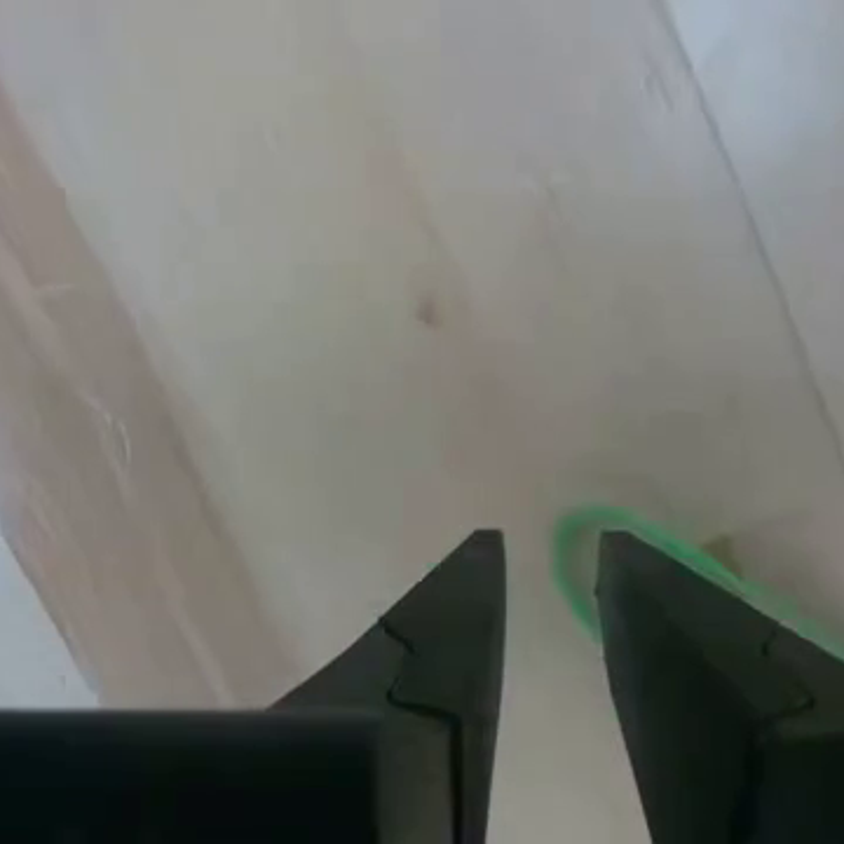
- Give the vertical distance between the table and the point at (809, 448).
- 0.0 centimeters
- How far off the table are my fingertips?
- 1.7 centimeters
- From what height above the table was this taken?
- 12.1 centimeters
